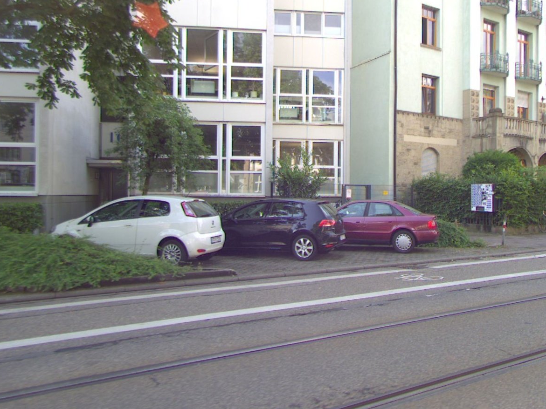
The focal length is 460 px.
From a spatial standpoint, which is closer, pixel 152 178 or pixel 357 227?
pixel 357 227

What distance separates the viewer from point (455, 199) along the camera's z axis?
736 inches

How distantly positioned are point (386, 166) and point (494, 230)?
6.26 m

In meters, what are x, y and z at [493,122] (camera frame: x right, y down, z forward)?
(11.20, -3.98, 22.49)

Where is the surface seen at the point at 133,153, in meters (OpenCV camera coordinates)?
(-4.70, -1.64, 15.84)

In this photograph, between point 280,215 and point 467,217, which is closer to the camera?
point 280,215

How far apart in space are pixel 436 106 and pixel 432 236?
13124 mm

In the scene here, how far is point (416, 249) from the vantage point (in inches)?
481

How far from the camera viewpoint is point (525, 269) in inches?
359

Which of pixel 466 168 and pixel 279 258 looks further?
pixel 466 168

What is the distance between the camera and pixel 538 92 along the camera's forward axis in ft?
87.7

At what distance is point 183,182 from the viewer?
16.5 metres

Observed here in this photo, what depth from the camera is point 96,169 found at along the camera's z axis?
19505 mm

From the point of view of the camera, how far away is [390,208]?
12.6 meters

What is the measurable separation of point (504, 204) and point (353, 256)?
9218 millimetres

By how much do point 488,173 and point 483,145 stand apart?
231 inches

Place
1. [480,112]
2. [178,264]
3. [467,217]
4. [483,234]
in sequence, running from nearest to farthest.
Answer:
[178,264] < [483,234] < [467,217] < [480,112]

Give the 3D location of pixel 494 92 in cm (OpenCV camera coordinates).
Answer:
(1256, -614, 2509)

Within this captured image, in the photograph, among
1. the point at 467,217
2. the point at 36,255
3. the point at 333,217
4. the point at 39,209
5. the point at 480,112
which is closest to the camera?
the point at 36,255

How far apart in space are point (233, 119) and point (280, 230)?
8.94m

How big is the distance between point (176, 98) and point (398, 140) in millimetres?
11228

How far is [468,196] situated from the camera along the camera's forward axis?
17666 mm

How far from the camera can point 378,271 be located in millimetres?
9109
